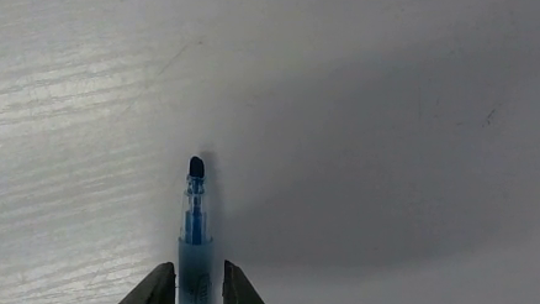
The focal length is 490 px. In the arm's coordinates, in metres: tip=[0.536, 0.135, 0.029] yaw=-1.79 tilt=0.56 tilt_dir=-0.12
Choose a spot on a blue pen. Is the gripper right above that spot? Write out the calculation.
Blue pen: pixel (195, 249)
Spot straight below the gripper: (197, 273)
Error right in the picture ≈ -0.001 m
Error up in the picture ≈ 0.008 m
Picture right, in the arm's axes = (cos(yaw), sin(yaw)) = (cos(-1.79), sin(-1.79)) = (-0.217, -0.976)
Picture up, in the arm's axes = (-sin(yaw), cos(yaw)) = (0.976, -0.217)
Move = error right × picture right + error up × picture up = -0.001 × (-0.217, -0.976) + 0.008 × (0.976, -0.217) = (0.008, -0.001) m
New position = tip + move = (0.536, 0.135) + (0.008, -0.001) = (0.544, 0.134) m
Distance to move = √(0.008² + (-0.001)²) = 0.008 m
Lined up (within 0.02 m)? 0.008 < 0.02, so yes
